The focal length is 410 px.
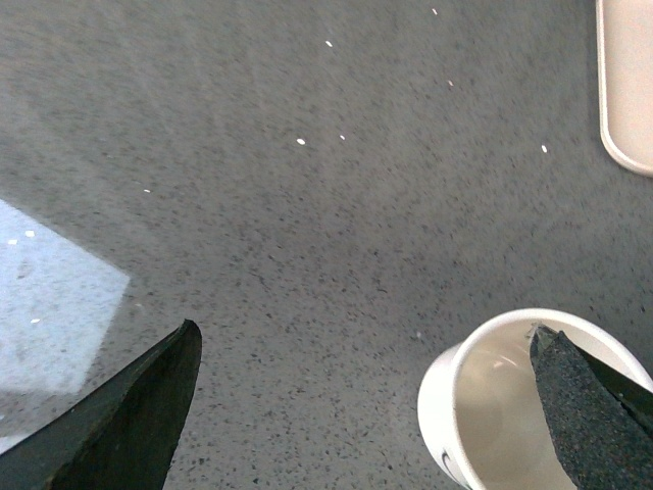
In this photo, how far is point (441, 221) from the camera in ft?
0.961

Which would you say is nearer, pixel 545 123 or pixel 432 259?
pixel 432 259

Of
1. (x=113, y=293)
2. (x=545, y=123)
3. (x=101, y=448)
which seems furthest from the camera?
(x=545, y=123)

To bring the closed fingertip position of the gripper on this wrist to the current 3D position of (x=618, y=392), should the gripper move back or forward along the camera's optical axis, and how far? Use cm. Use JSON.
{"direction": "back", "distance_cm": 2.7}

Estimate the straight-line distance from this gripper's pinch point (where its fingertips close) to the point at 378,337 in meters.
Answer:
0.167

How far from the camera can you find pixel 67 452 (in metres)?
0.060

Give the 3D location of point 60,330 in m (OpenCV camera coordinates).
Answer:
(-0.174, 0.052, 0.265)

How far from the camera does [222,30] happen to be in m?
0.370

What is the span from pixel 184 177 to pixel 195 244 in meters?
0.058

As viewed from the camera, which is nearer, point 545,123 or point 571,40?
point 545,123

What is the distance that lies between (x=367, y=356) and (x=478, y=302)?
3.25 inches

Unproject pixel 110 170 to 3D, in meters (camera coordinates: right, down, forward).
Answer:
(-0.166, -0.062, 0.312)

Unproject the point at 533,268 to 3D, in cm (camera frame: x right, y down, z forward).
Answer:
(14.3, 1.2, 27.9)

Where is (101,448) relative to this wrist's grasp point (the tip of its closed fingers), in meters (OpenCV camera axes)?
(-0.044, 0.010, -0.038)

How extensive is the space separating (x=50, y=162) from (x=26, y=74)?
0.103m

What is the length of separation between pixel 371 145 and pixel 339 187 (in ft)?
0.151

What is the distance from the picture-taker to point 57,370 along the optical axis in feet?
0.838

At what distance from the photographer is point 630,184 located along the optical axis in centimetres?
30.4

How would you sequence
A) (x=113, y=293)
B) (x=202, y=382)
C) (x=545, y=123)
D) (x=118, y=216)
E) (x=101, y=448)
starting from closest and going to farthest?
(x=101, y=448), (x=202, y=382), (x=113, y=293), (x=118, y=216), (x=545, y=123)

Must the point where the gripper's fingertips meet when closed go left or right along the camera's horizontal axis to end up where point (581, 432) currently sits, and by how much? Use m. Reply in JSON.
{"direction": "right", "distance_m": 0.043}

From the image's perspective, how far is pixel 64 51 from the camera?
1.187ft

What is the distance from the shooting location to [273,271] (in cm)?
28.0

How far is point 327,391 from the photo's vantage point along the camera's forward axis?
9.88 inches

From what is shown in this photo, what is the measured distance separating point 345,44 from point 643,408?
0.361 m

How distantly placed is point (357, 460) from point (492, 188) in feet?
0.691

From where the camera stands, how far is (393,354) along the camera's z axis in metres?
0.259
